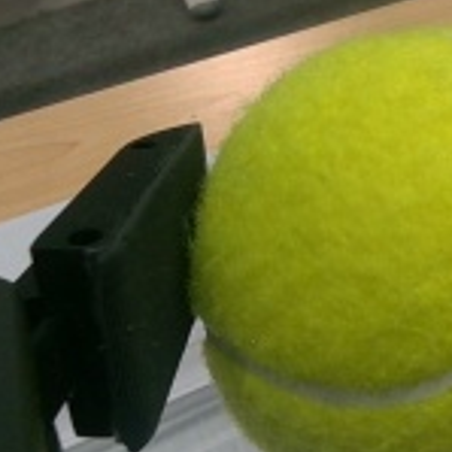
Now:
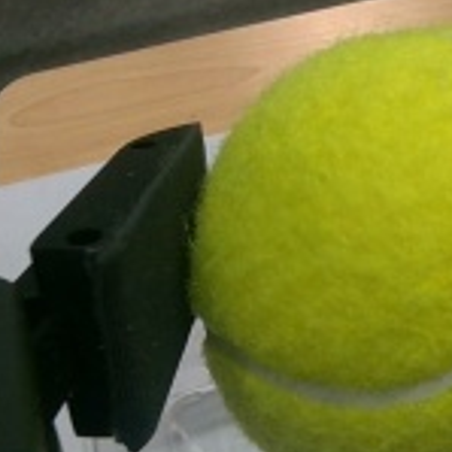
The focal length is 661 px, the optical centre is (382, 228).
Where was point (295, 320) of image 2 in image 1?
moved
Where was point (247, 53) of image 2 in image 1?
[64, 128]
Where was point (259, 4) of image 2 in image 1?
[137, 60]
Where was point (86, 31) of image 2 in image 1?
out of view
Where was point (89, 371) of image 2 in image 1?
on the gripper
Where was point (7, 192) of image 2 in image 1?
out of view
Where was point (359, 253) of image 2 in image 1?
moved
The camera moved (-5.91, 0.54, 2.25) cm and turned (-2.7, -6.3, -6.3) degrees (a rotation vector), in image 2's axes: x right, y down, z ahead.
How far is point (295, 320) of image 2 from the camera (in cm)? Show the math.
In image 1: it moved, so can't triangulate
Depth by eye ≈ 8.1 cm
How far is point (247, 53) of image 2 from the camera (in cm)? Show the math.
In image 1: (64, 128)
Lens distortion: small
Corrected for the turn = (64, 128) rotated by (2.7, 6.3, 6.3) degrees = (161, 72)
Disparity in x = 161 − 247 = -86 px
Pixels from centre = 161 − 382 = -221 px
Depth = (focal length × move right − pixels from centre × move ahead) ÷ disparity = (661 × (-5.91) − (-221) × 2.25) ÷ (-86) = (-3906.51 − (-497.25)) ÷ (-86) = -3409.26 ÷ (-86) = 39.6 cm
